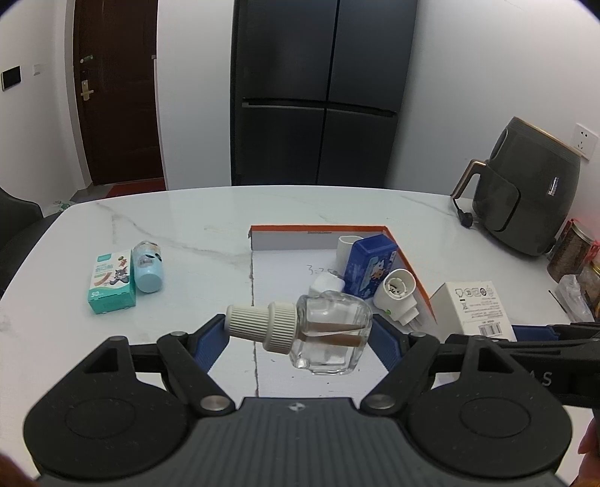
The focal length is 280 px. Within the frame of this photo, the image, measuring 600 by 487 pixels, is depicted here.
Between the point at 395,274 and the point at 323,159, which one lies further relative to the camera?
the point at 323,159

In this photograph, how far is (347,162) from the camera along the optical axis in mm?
1427

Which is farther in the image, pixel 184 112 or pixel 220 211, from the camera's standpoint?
pixel 184 112

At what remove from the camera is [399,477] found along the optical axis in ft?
0.121

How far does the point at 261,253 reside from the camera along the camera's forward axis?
45.4 cm

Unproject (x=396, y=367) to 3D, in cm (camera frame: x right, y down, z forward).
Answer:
(2.9, 3.3, 7.6)

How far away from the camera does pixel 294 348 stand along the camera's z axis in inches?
5.06

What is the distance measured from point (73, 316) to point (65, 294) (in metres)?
0.060

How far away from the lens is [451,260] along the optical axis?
49.2 centimetres

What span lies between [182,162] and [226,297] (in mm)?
1120

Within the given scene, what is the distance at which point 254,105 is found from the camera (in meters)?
1.159

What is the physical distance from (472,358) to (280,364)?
0.872 feet

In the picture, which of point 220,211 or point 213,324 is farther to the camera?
point 220,211

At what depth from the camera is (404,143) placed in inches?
53.70

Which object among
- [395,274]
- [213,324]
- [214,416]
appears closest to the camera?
[214,416]

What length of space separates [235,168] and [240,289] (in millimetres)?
1106

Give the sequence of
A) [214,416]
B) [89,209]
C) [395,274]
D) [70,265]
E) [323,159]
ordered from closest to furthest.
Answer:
[214,416] < [395,274] < [70,265] < [89,209] < [323,159]

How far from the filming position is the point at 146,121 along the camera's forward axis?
5.847 ft

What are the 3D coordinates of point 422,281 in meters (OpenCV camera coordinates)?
(0.206, 0.042, 0.439)

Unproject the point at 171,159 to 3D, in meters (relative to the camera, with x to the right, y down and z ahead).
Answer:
(-0.632, -0.479, 1.224)

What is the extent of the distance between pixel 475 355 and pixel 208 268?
1.312 ft

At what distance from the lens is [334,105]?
122.6 cm

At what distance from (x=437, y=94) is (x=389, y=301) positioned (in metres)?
1.159
